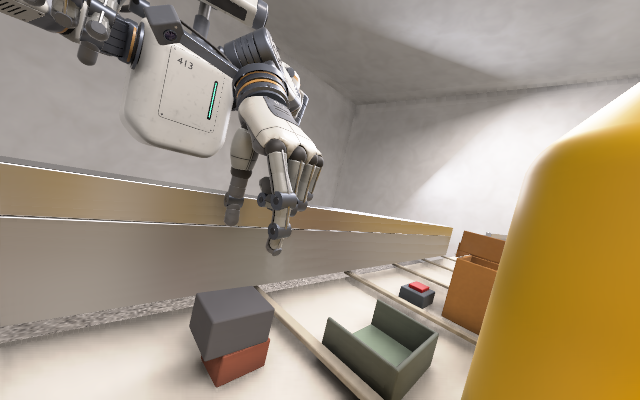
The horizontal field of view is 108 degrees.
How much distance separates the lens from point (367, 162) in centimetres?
606.5

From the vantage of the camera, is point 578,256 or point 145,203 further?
point 145,203

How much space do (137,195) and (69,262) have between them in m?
0.075

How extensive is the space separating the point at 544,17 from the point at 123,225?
13.994 feet

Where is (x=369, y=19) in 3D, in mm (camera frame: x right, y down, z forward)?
(709, -2584, 3318)

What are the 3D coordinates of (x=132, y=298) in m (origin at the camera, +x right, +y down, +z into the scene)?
(-0.193, 0.102, 0.239)

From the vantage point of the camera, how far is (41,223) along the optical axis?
0.608ft

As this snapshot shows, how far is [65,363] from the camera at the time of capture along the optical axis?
0.628ft

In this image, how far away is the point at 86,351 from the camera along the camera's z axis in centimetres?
20.6

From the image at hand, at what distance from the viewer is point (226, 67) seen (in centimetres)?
25.2

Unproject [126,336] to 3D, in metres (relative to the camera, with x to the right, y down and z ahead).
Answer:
(-0.194, 0.137, 0.232)

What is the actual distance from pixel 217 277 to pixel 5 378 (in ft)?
0.543

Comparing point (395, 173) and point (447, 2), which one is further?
point (395, 173)

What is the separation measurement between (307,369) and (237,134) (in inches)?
9.97

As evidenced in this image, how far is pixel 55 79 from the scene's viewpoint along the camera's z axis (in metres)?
2.757

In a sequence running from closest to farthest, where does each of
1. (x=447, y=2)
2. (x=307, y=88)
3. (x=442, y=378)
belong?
(x=442, y=378), (x=447, y=2), (x=307, y=88)

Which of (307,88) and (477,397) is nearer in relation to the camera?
(477,397)

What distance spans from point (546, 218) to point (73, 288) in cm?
34.3

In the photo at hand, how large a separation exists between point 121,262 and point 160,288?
0.050m

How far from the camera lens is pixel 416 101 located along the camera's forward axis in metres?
5.357

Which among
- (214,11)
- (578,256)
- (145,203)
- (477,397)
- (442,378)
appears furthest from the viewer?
(214,11)

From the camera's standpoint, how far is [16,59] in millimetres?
2542

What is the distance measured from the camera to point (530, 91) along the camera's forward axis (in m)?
3.979
